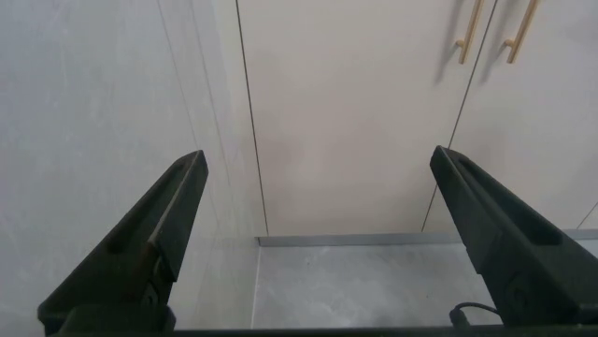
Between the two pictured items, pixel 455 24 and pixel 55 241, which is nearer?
pixel 55 241

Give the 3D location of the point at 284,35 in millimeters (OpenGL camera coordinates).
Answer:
(-20, 215, -481)

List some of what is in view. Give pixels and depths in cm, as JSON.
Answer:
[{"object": "door handles", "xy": [469, 34], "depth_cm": 47.9}]

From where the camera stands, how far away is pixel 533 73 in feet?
1.802

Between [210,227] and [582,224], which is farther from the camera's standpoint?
[582,224]

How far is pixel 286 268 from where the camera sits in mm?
831

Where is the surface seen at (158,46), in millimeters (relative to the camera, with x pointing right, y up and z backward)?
(-118, 107, -261)

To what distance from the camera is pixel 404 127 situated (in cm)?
60.3

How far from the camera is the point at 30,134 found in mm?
141

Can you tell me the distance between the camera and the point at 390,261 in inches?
33.59

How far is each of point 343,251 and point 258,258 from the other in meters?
0.241

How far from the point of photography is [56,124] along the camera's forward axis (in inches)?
6.09

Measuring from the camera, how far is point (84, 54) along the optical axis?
0.570ft

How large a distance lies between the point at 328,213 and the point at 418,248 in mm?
335

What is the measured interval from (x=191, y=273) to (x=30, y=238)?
20.9 cm

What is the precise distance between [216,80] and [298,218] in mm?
409

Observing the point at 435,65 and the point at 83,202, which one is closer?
the point at 83,202

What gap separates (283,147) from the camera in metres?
0.617
